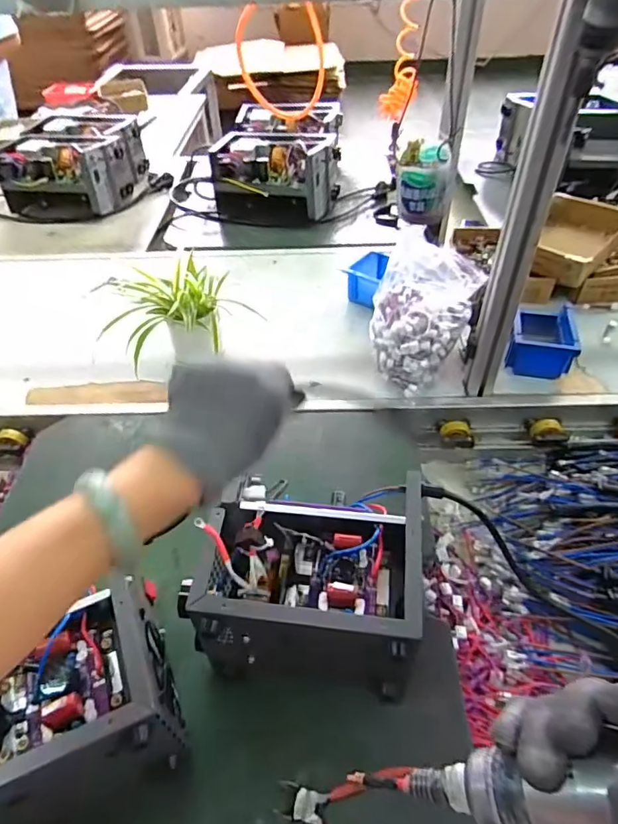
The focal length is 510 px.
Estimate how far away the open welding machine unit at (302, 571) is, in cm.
54.7
